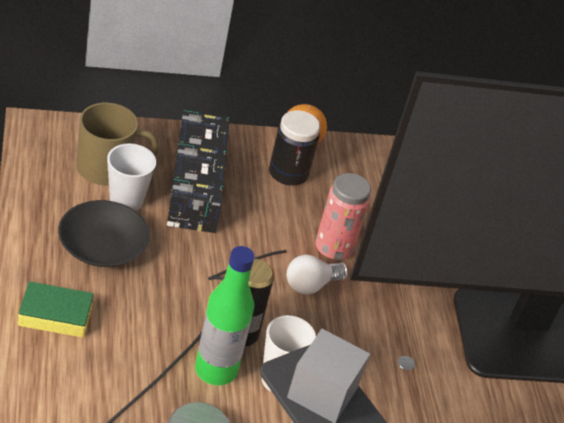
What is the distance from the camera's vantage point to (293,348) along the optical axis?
1.69 m

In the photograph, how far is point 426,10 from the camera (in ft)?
12.82

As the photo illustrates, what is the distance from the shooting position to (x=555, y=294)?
1780 mm

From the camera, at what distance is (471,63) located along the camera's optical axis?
147.40 inches

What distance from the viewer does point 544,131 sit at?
1553 millimetres

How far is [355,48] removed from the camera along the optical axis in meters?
3.69

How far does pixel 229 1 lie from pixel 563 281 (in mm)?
1756

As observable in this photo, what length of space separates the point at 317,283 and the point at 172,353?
0.794 ft

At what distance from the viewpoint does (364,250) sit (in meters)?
1.69

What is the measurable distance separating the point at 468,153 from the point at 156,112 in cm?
185.1

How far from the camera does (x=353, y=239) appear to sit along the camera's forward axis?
6.124 feet

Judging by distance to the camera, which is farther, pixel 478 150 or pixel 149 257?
pixel 149 257

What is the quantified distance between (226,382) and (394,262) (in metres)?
0.28

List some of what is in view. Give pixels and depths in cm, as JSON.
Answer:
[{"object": "bottle", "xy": [226, 322], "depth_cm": 159.0}, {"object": "box", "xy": [199, 172], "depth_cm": 188.2}]

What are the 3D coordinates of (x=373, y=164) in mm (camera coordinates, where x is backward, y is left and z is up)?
(-2070, -153, 79)

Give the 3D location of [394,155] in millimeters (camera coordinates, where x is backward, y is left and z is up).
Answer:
(-1567, -143, 71)

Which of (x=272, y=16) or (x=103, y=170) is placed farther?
(x=272, y=16)

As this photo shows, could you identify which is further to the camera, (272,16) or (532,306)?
(272,16)
